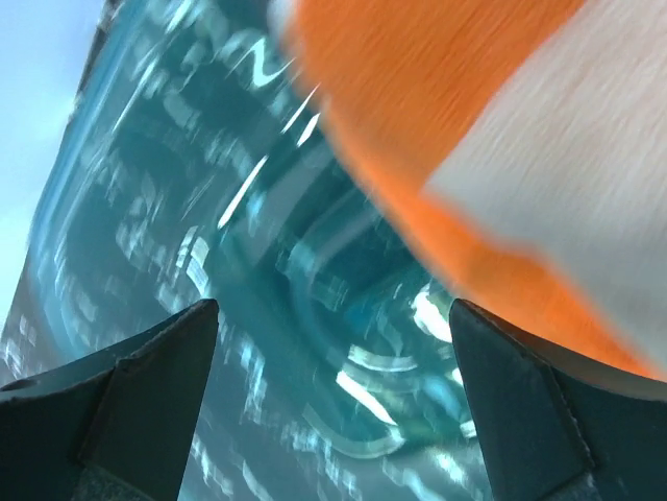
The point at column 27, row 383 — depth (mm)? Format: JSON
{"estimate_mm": 76}
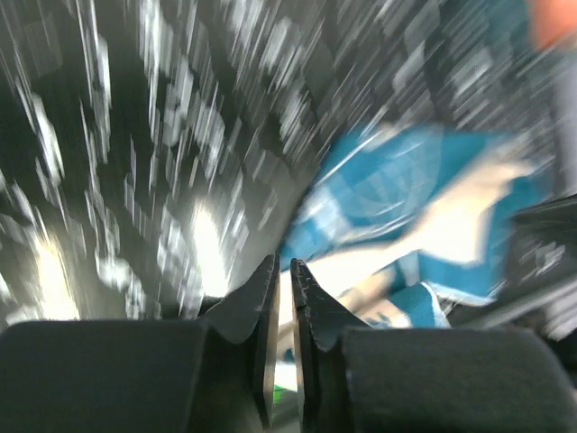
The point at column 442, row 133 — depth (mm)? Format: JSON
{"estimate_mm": 512}
